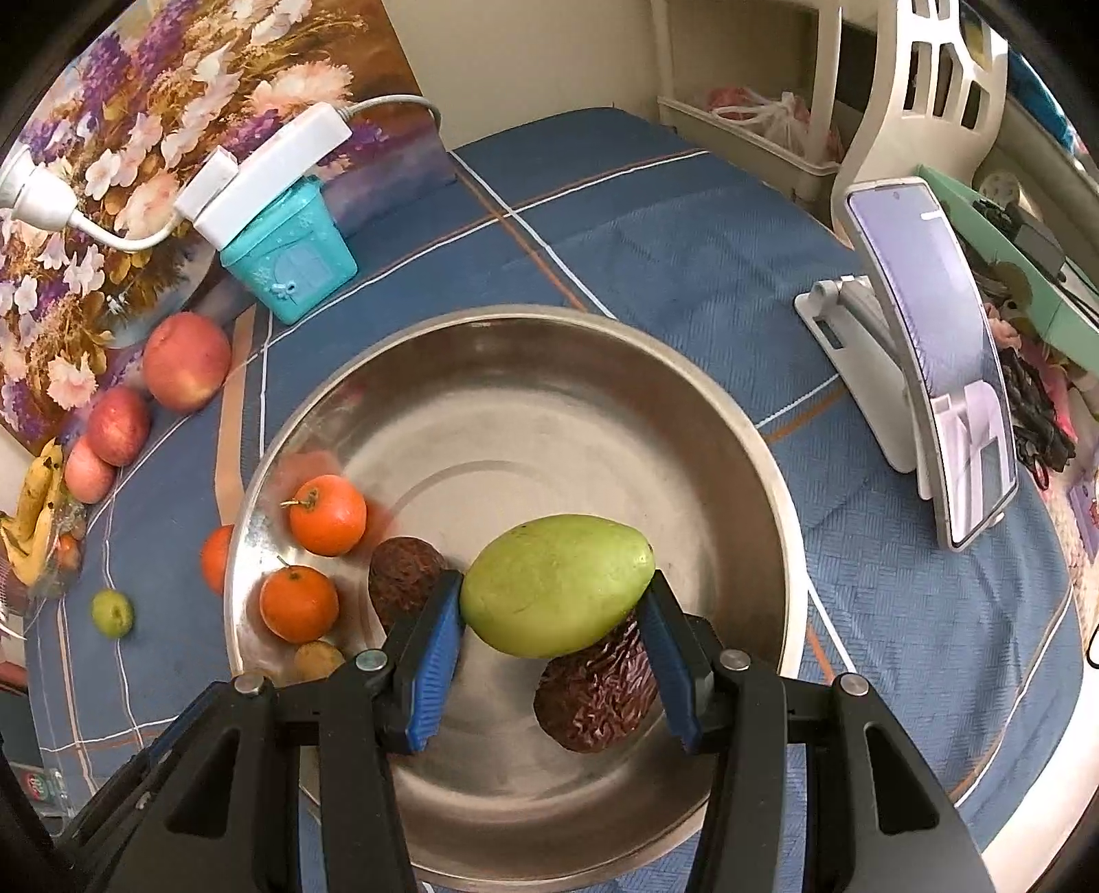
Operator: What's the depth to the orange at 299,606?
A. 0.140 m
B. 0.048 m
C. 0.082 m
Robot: A.
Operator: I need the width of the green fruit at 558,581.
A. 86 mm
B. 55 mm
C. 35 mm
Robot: C.
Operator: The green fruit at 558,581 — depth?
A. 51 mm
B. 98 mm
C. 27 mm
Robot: B.
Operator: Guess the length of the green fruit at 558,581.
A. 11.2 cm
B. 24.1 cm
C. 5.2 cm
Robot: C.
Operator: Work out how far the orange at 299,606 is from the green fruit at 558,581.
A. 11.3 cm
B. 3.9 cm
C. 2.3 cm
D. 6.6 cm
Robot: A.
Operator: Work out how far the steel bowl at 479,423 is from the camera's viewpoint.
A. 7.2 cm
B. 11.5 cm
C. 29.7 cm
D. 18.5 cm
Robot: D.
